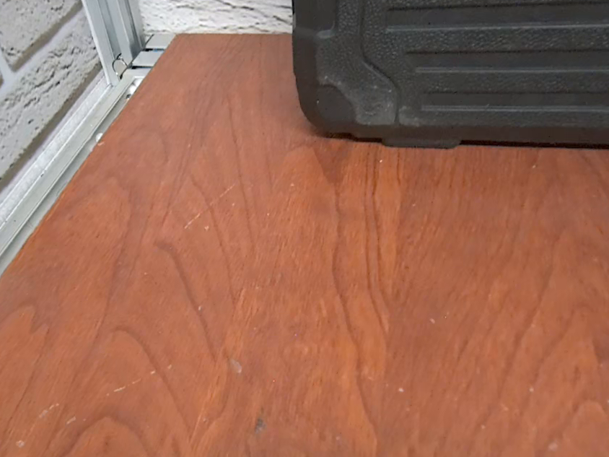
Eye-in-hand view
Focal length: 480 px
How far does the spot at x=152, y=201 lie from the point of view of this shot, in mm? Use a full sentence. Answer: The distance between the lens and the spot at x=152, y=201 is 272 millimetres.
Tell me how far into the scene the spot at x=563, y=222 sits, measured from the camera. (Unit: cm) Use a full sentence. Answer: In camera coordinates, the spot at x=563, y=222 has a depth of 23.9 centimetres.
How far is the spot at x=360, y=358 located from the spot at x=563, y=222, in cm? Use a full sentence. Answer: The spot at x=360, y=358 and the spot at x=563, y=222 sit about 11.8 centimetres from each other.
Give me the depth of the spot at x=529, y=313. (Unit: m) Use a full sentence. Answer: From the lens, the spot at x=529, y=313 is about 0.204 metres away.
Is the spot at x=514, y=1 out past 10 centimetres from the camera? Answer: yes
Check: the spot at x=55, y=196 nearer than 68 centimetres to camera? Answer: yes
